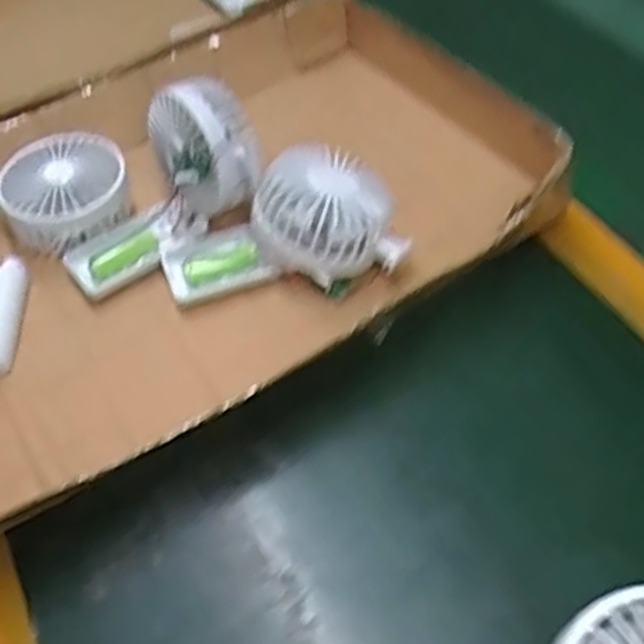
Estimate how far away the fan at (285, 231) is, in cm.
50.8
